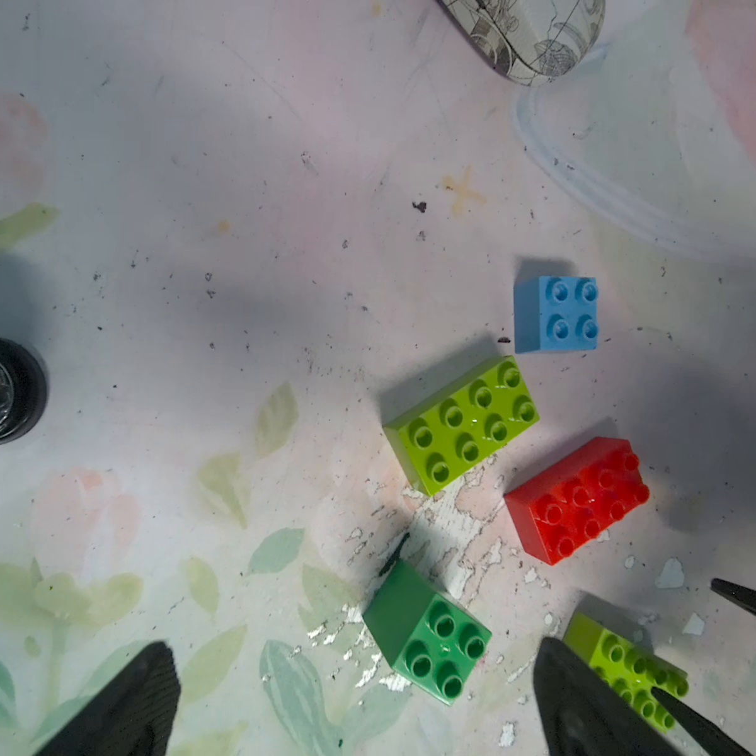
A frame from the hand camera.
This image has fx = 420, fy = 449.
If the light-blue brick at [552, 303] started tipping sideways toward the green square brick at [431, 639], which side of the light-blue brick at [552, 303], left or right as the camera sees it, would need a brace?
left

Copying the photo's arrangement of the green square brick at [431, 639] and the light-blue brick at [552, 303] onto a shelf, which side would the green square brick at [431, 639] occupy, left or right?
left

